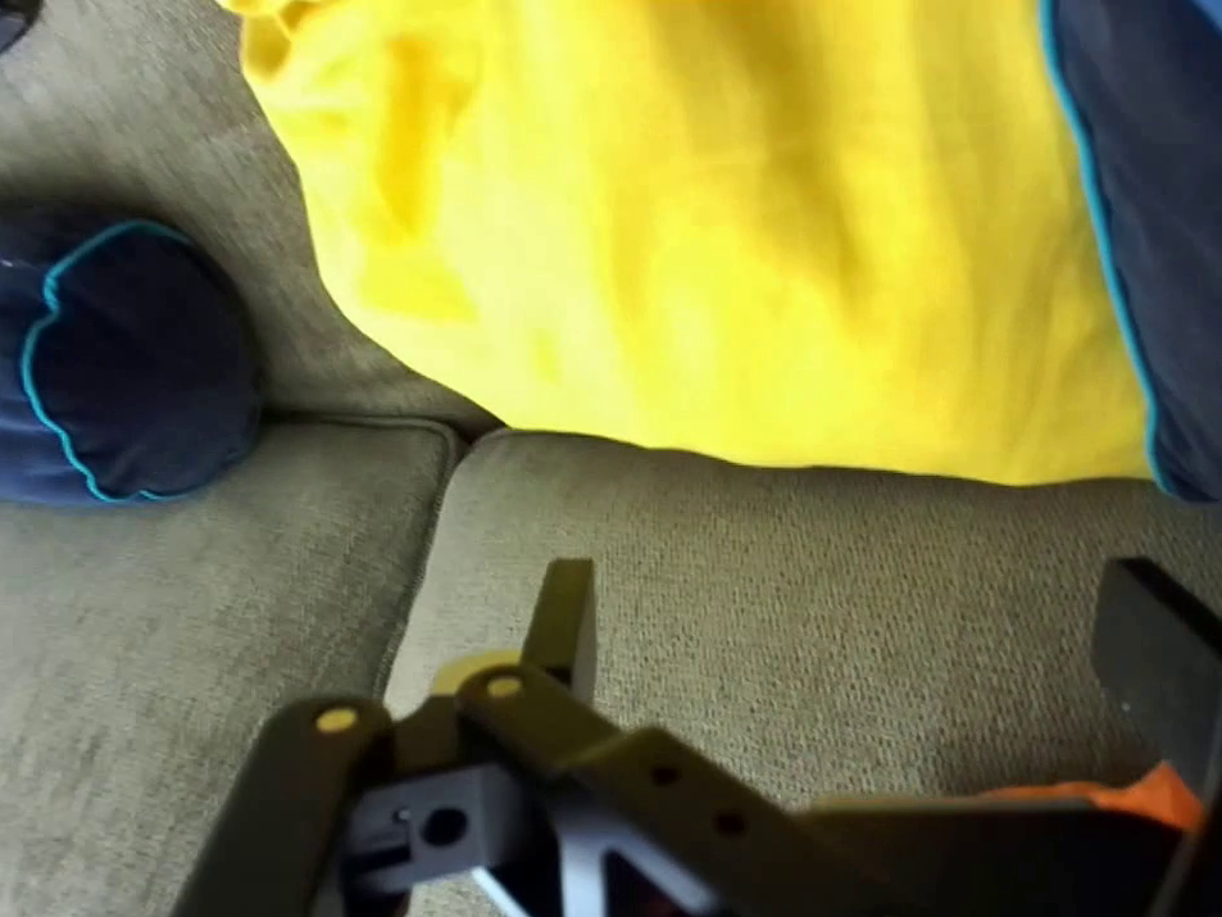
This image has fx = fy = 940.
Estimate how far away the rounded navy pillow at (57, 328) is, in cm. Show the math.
Actual size ≈ 16.9 cm
Endpoints: (57, 204), (57, 504)
Apparent size = 504 - 204 = 300 px
Distance from the camera = focal length × actual size / apparent size = 940 × 16.9 / 300 = 53.0 cm
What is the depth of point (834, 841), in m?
0.085
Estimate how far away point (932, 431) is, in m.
0.318
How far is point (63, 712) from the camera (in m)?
0.527
